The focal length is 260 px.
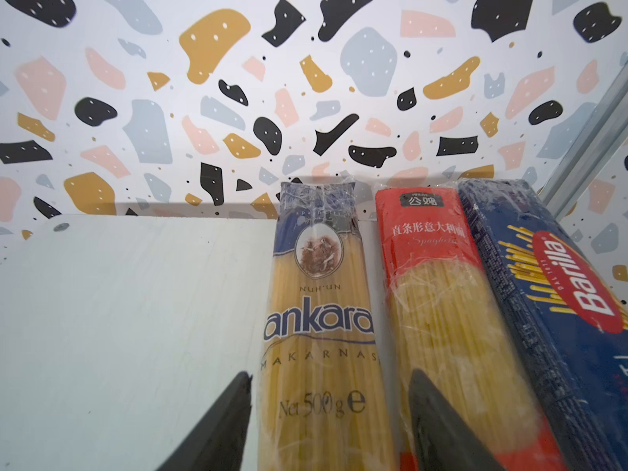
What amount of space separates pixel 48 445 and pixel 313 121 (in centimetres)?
30.5

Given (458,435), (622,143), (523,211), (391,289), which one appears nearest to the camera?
(458,435)

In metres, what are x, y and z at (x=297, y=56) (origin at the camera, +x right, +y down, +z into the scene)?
(-0.015, -0.162, 0.256)

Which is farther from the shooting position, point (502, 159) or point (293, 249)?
point (502, 159)

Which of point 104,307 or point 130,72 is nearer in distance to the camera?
point 104,307

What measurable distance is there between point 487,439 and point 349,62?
29.2 centimetres

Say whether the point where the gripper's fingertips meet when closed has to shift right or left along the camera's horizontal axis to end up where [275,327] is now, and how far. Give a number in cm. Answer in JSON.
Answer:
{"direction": "left", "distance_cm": 2.9}

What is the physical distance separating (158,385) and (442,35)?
0.357 meters

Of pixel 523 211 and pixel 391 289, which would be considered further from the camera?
pixel 523 211

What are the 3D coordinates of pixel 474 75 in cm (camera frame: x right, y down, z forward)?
(17.1, -15.9, 26.9)

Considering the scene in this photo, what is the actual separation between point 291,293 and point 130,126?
257mm

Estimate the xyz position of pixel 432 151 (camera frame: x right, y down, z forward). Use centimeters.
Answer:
(15.2, -10.0, 32.6)

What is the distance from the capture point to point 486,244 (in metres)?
0.220

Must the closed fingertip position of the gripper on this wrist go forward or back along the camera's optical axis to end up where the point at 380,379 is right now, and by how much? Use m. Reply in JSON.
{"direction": "forward", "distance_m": 0.053}

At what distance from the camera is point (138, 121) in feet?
0.958

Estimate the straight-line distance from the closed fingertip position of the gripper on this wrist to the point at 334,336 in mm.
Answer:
65

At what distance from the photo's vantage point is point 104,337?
0.197 meters

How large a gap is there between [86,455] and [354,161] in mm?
321

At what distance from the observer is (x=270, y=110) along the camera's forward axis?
0.289 meters

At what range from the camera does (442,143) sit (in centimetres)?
31.8

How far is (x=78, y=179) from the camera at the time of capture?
1.088ft

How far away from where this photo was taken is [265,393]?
14.8 centimetres

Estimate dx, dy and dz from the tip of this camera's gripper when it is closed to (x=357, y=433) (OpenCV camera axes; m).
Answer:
(0.016, 0.039, 0.031)

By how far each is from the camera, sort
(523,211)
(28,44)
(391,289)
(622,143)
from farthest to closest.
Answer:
1. (622,143)
2. (28,44)
3. (523,211)
4. (391,289)

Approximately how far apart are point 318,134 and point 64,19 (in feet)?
0.768

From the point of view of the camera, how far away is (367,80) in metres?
0.271

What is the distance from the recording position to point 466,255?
0.198m
